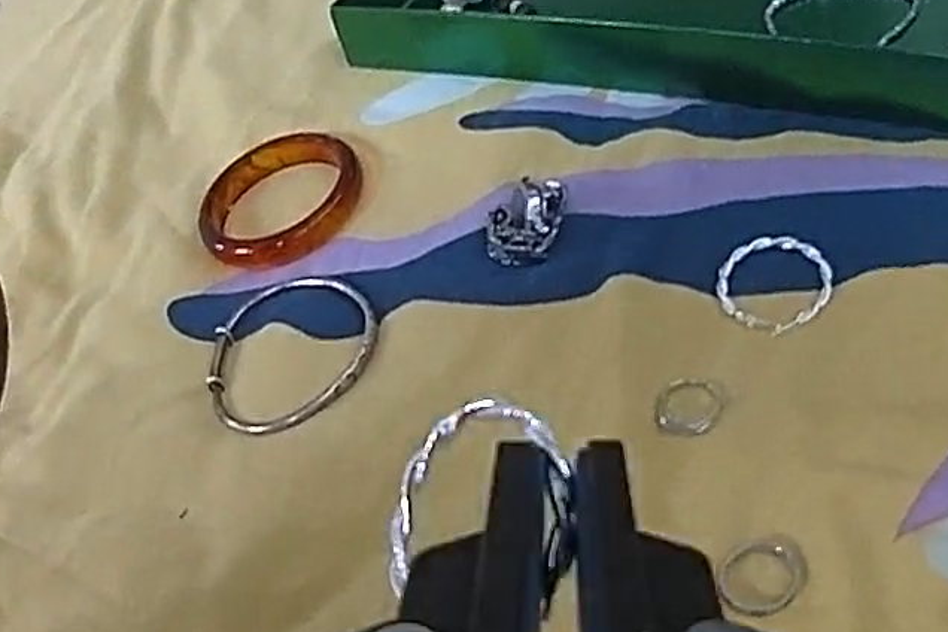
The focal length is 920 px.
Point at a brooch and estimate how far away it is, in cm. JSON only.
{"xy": [525, 222], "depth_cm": 33.1}
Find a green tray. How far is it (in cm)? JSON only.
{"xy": [649, 63], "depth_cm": 37.6}
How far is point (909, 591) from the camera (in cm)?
20.4
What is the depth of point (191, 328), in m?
0.341
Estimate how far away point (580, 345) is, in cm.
29.4
